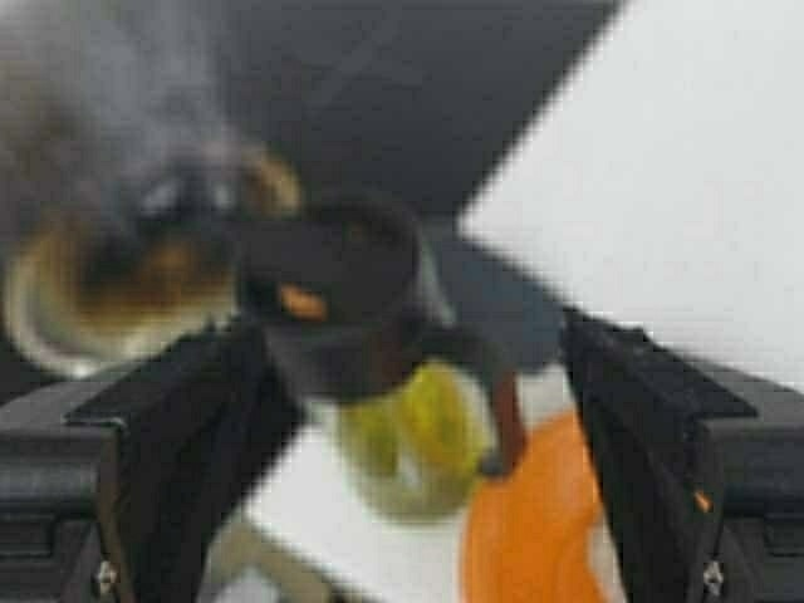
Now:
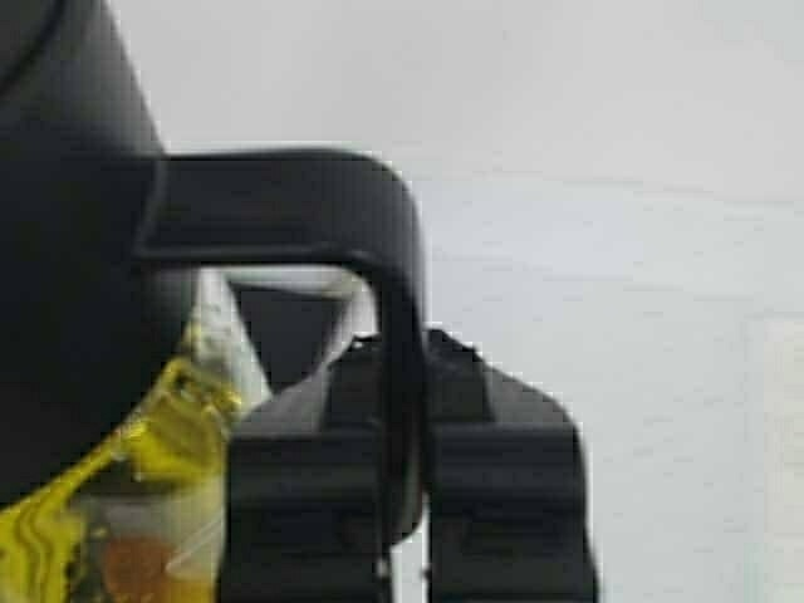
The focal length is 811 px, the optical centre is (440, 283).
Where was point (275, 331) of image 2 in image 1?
out of view
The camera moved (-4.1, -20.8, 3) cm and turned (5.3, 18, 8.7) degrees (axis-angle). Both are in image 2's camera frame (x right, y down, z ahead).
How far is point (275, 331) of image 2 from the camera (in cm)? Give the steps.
In image 1: out of view, so can't triangulate
Depth by eye ≈ 58.8 cm
